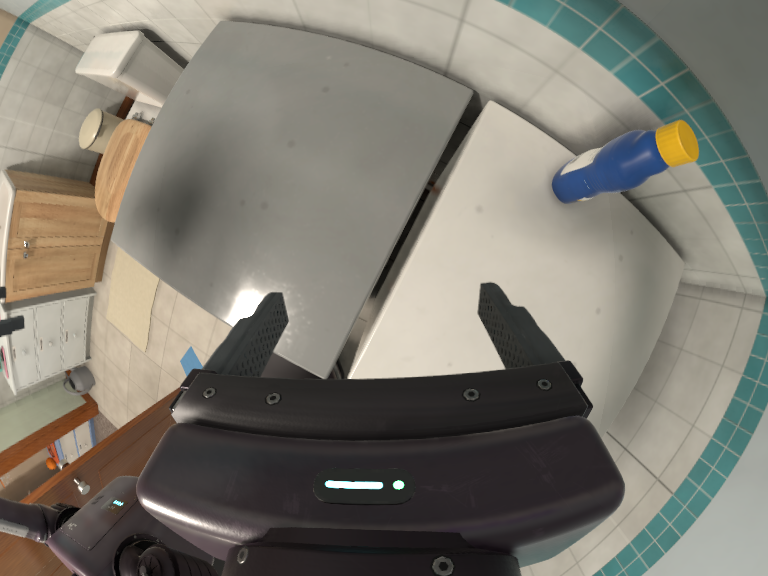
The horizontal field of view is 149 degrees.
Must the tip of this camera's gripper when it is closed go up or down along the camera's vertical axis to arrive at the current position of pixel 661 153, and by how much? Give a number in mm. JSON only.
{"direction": "up", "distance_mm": 159}

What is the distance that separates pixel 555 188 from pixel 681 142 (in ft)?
0.827

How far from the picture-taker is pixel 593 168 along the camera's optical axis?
0.306 m

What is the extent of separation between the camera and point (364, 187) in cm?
44.2

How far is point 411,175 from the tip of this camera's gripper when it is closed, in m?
0.334

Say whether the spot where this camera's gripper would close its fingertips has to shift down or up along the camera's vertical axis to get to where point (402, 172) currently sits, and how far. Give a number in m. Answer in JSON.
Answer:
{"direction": "up", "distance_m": 0.190}

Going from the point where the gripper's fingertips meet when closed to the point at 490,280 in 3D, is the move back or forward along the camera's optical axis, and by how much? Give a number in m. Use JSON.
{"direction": "forward", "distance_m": 0.291}

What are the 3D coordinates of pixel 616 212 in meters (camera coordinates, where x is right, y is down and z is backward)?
(0.449, -0.146, -0.431)

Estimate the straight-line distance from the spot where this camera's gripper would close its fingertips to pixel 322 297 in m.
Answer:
0.317

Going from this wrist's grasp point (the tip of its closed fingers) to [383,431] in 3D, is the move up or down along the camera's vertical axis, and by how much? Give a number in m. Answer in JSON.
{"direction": "down", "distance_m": 0.023}

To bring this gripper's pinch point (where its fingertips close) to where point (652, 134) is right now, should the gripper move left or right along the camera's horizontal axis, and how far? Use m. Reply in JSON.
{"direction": "right", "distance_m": 0.315}

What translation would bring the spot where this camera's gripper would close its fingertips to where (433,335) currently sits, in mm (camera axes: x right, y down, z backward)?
(82, 68, -304)

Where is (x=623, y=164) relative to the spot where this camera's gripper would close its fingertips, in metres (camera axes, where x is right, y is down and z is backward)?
(0.292, -0.158, -0.087)

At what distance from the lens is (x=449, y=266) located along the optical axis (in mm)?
454

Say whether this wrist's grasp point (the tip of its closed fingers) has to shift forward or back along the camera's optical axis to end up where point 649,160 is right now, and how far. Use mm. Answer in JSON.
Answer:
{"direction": "forward", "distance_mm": 57}

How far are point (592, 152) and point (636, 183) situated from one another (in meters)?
0.117

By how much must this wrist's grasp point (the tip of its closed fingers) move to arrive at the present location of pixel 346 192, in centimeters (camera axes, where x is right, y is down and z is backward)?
(-5.7, -15.9, -28.0)

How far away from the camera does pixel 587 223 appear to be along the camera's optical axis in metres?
0.437

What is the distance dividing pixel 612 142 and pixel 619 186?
0.068 m

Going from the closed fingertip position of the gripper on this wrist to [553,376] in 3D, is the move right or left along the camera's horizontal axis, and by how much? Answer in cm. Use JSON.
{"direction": "right", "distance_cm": 4.8}
